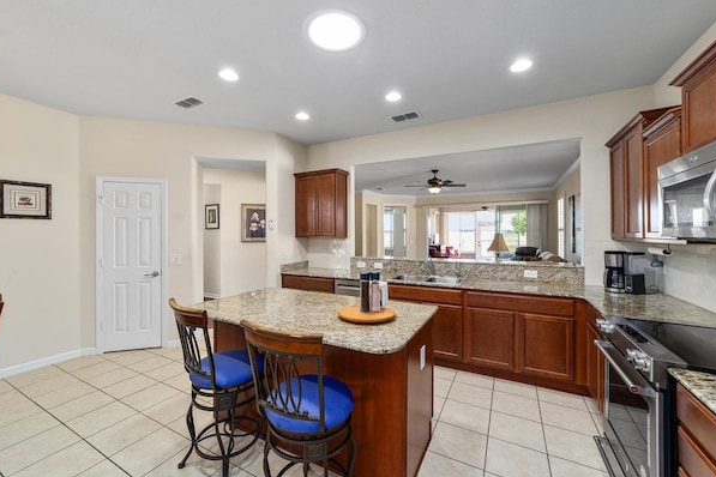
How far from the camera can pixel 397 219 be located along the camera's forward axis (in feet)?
30.5

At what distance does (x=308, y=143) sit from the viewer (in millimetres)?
4608

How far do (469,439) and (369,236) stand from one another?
6.78m

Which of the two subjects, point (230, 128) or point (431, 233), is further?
point (431, 233)

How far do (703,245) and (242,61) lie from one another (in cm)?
347

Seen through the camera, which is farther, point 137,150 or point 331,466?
point 137,150

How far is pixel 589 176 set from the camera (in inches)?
120

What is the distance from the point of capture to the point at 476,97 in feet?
9.96

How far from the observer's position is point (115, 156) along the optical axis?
11.9 ft

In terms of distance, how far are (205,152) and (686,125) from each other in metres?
4.42

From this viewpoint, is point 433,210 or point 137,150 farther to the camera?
point 433,210

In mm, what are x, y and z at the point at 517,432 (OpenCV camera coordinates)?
(1144, 1389, 2228)

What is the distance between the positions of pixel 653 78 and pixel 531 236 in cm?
585

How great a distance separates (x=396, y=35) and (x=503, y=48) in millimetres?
809

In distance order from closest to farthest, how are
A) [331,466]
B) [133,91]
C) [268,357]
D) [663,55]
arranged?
[268,357] → [331,466] → [663,55] → [133,91]

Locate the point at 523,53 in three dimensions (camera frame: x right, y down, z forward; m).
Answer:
(1.23, -1.38, 2.28)

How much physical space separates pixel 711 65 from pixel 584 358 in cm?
217

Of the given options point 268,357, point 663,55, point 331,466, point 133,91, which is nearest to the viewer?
point 268,357

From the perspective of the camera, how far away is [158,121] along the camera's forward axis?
3.72 meters

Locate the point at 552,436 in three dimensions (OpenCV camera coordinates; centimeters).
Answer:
(136, 139, 217)

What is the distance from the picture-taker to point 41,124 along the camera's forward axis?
3.22 meters

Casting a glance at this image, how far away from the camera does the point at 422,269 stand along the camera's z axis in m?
3.95

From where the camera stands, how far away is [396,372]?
5.15 ft
